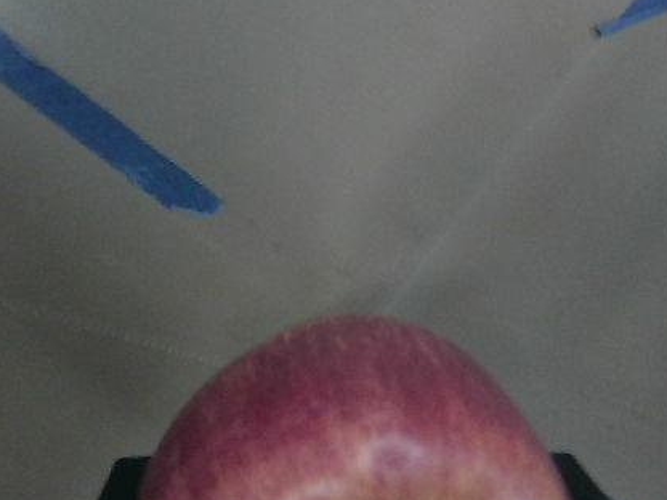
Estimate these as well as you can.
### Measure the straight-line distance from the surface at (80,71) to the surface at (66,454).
9.6 cm

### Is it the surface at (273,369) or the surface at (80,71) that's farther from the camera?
The surface at (80,71)

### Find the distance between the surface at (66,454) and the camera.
18.8 cm

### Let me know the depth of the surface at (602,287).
20.8 cm

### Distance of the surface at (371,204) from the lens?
19.3 cm

